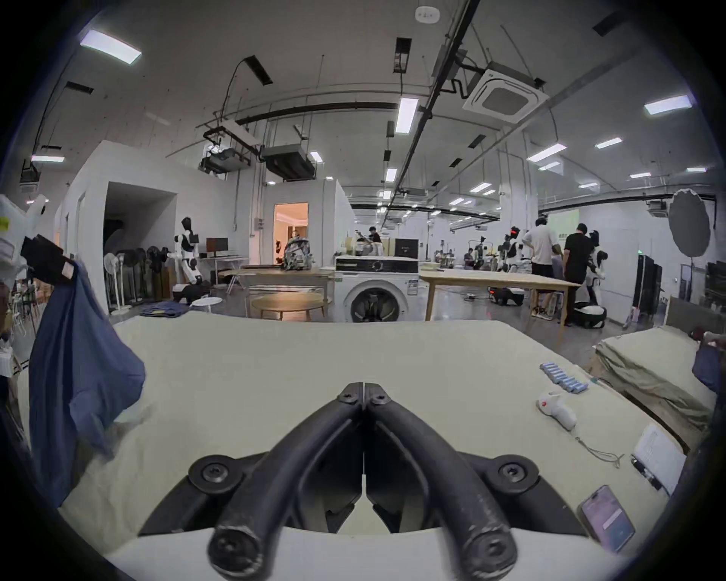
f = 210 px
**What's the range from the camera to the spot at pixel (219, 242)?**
approx. 4.786 m

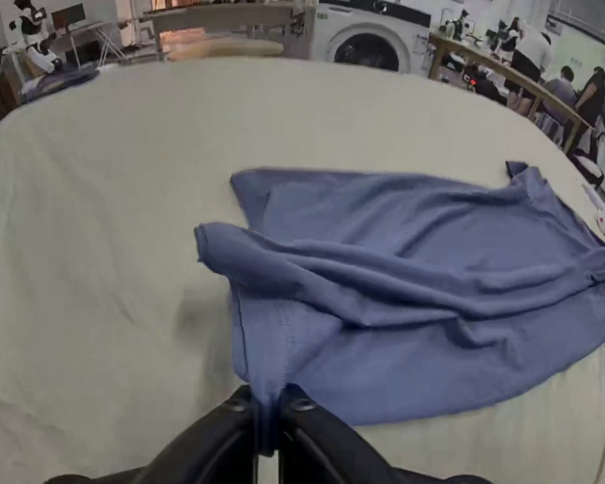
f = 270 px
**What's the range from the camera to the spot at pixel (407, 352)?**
approx. 0.177 m

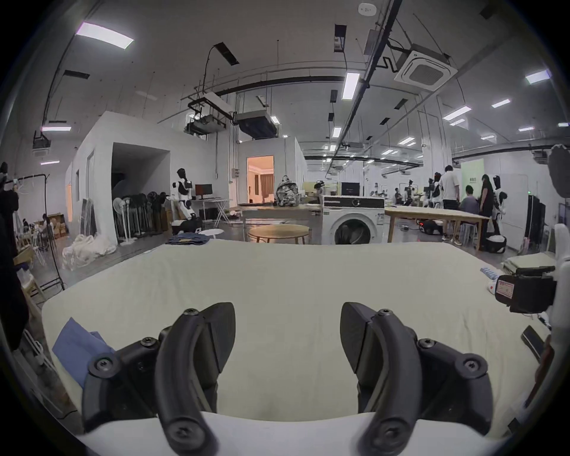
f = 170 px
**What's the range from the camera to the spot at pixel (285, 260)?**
approx. 0.794 m

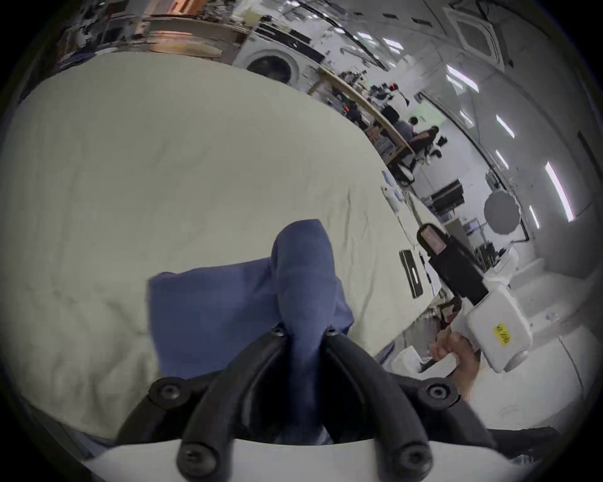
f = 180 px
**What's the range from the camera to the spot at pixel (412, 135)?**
approx. 2.868 m

